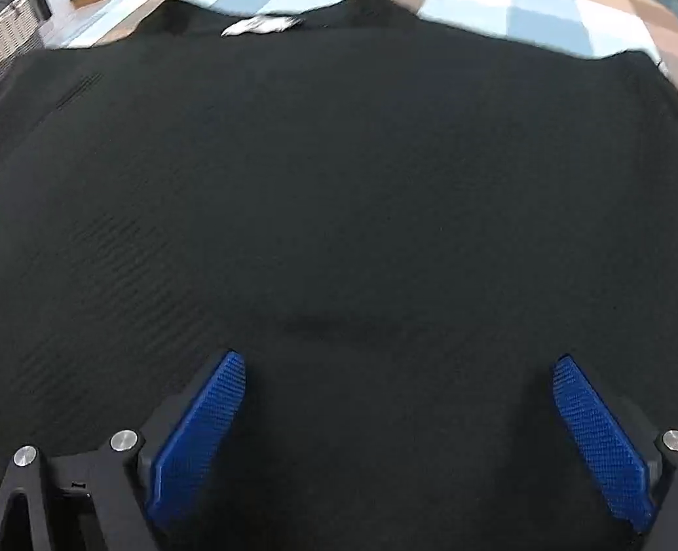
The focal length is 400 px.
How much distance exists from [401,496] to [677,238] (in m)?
0.146

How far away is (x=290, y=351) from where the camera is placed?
0.413ft

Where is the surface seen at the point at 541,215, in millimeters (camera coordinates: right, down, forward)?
(77, -22, 137)

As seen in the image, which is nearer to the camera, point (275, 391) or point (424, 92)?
point (275, 391)

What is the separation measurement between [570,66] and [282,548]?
26.9 centimetres

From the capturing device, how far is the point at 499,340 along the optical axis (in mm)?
118

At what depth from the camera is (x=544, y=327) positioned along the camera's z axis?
117mm

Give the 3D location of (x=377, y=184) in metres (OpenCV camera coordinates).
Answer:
(0.015, -0.036, 0.154)

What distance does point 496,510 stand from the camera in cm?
9.4

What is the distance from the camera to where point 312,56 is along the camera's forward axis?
0.700 ft

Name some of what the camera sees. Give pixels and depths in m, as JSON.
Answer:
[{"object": "garment", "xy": [329, 190], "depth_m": 0.155}]

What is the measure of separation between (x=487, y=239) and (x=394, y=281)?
3.7 centimetres

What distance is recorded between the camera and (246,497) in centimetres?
10.6

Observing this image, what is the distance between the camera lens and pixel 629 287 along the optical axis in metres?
0.117

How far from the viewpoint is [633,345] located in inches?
4.23

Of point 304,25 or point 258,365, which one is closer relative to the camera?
point 258,365

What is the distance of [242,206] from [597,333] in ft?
0.463

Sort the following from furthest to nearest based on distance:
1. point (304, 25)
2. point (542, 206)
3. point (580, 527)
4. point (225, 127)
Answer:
point (304, 25), point (225, 127), point (542, 206), point (580, 527)
